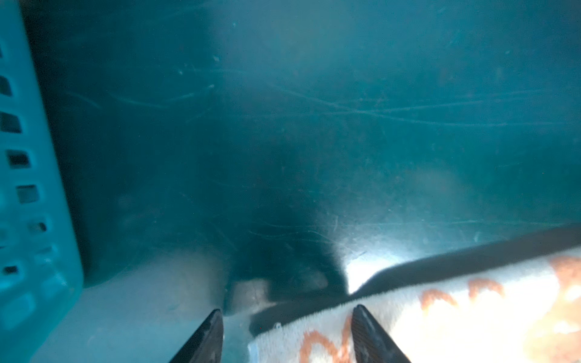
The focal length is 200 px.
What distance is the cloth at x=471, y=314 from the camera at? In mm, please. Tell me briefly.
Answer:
About 103 millimetres from the camera.
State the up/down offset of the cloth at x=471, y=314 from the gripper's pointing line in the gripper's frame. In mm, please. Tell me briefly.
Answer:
Around 9 millimetres down, I think.
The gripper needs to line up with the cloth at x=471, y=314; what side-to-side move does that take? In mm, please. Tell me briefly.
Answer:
Roughly 94 millimetres to the right for the cloth at x=471, y=314.
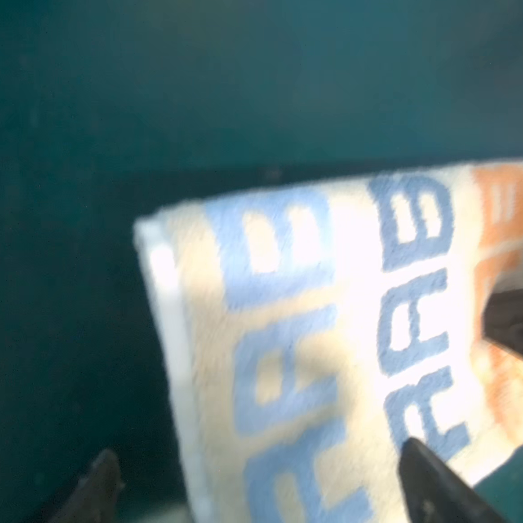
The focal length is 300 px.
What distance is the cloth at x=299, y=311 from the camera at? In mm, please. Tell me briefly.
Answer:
About 95 millimetres from the camera.
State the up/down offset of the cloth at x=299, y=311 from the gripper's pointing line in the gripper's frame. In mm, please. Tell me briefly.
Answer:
Around 35 millimetres up, I think.
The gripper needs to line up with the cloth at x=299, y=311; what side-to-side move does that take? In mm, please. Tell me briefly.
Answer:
Roughly 14 millimetres to the right for the cloth at x=299, y=311.
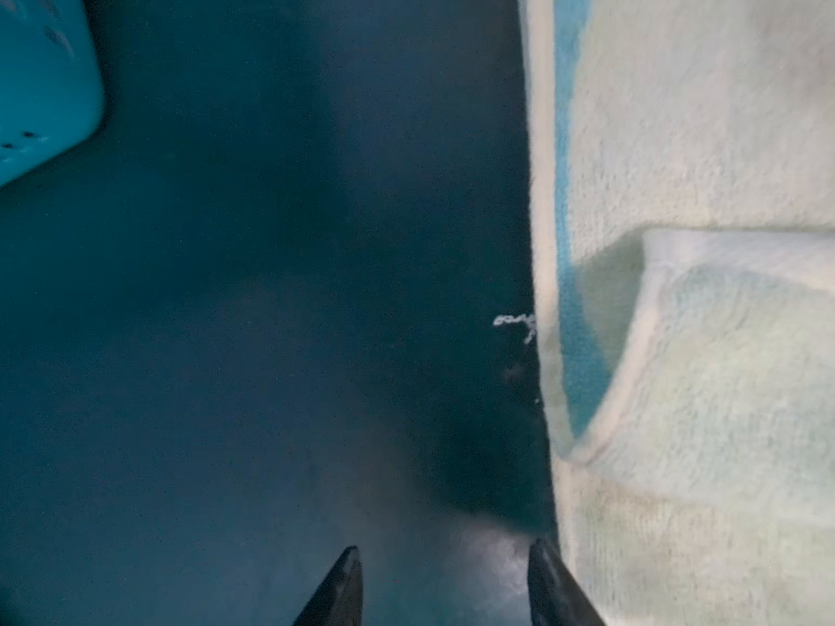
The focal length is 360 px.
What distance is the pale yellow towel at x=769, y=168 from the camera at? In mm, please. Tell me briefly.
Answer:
About 88 millimetres from the camera.
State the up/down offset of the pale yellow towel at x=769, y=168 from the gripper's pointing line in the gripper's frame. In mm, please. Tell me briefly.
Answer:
Around 84 millimetres up, I think.
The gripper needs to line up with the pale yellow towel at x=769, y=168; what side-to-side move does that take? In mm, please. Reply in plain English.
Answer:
Roughly 81 millimetres to the right for the pale yellow towel at x=769, y=168.
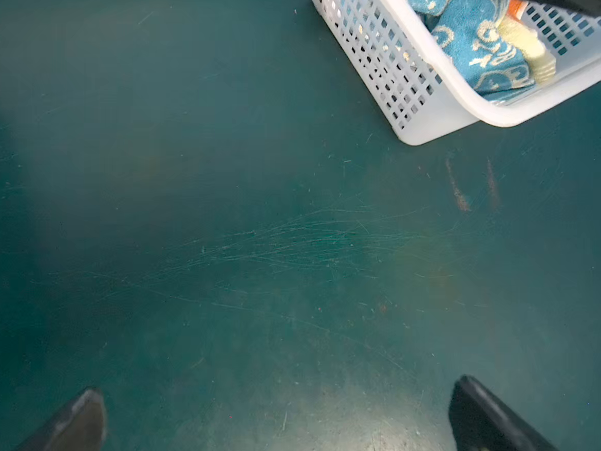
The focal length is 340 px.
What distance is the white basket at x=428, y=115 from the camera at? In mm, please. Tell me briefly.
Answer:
About 273 millimetres from the camera.
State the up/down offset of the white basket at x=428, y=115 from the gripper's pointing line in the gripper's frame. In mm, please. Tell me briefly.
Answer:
Around 16 millimetres up, I think.
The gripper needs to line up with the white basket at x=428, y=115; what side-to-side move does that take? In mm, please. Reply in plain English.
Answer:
Roughly 125 millimetres to the right for the white basket at x=428, y=115.
